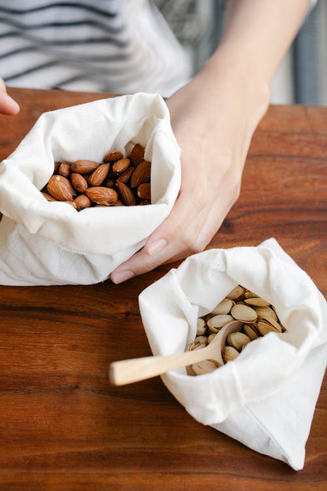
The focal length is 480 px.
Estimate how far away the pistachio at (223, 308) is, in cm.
48.0
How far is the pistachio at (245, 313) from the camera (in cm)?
46.8
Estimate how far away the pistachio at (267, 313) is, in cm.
46.7
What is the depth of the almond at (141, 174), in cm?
47.4
